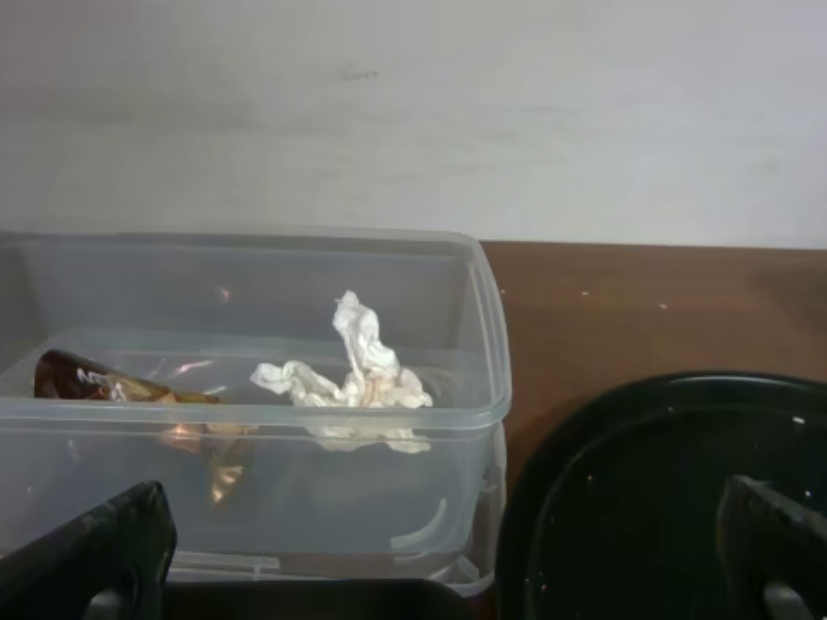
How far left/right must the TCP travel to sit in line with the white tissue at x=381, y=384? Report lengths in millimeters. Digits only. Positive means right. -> -39
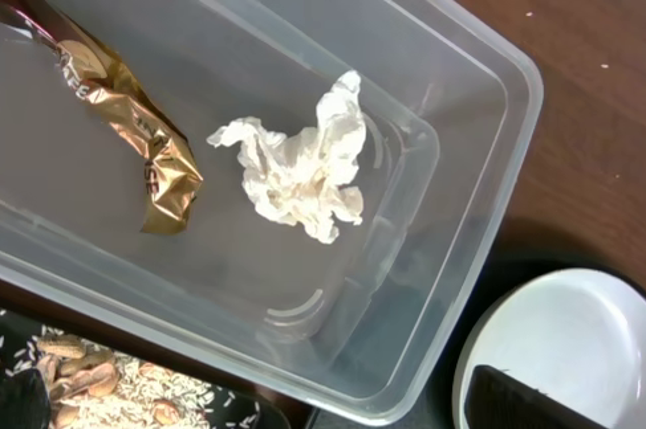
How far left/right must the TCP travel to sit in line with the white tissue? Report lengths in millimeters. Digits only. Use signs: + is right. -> 23
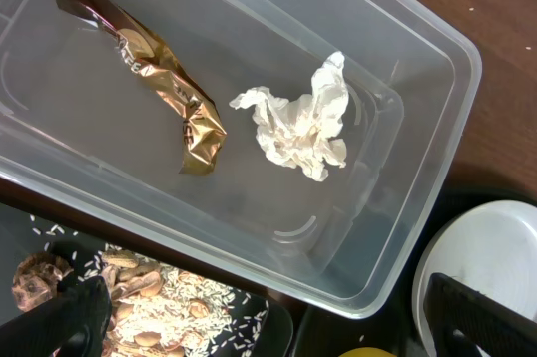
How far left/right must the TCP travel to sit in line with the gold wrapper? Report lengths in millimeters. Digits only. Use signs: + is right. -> -83
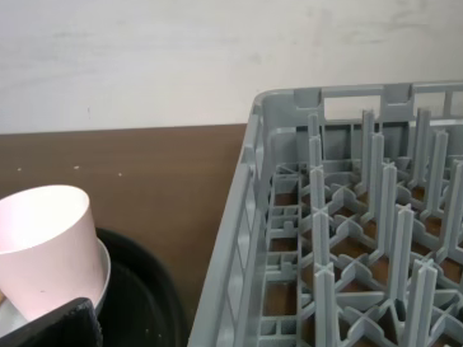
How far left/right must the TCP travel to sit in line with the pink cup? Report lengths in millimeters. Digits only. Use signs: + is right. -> -203
